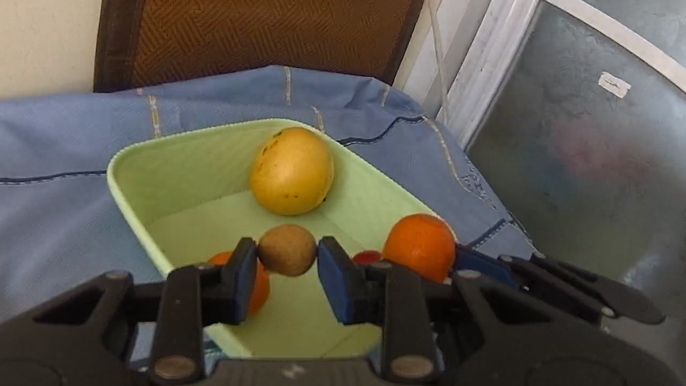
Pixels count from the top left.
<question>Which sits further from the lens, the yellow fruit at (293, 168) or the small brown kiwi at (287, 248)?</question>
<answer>the yellow fruit</answer>
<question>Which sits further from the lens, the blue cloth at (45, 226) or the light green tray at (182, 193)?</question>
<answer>the light green tray</answer>
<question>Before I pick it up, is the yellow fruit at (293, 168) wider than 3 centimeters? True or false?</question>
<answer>true</answer>
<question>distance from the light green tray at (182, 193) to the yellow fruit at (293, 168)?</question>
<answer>0.076 meters</answer>
